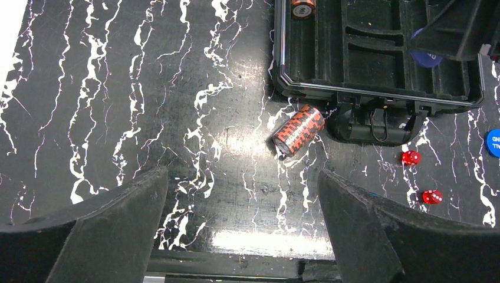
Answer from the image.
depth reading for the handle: 36.6 cm.
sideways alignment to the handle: Right: 15.3 cm.
